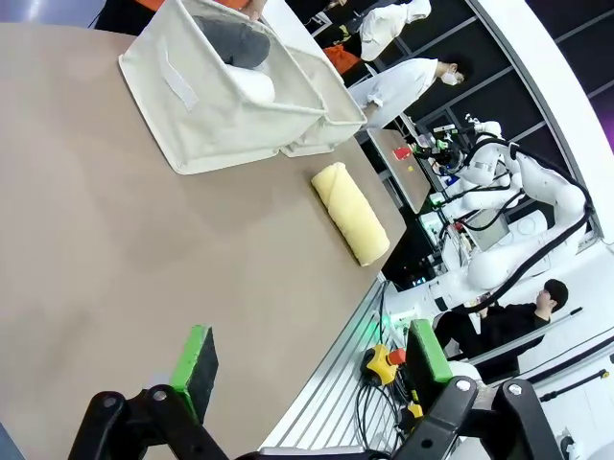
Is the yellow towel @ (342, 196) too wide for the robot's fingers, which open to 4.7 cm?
yes
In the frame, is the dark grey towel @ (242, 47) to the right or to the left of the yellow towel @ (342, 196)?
left
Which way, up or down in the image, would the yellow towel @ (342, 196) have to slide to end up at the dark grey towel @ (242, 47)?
up
